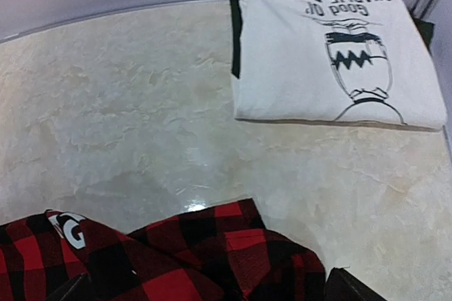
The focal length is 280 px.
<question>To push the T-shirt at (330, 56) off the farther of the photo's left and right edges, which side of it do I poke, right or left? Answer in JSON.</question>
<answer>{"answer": "right"}</answer>
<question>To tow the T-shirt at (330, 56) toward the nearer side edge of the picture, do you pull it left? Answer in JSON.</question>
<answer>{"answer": "no"}</answer>
